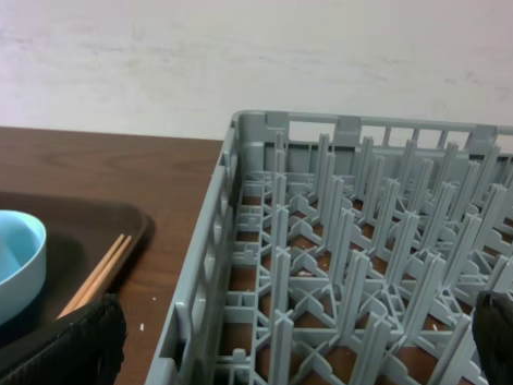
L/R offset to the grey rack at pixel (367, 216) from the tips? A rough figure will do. Something like 9 centimetres right.
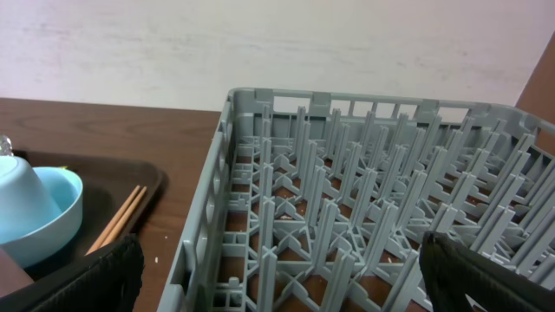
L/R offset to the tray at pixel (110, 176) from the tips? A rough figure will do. Something like 23 centimetres left.
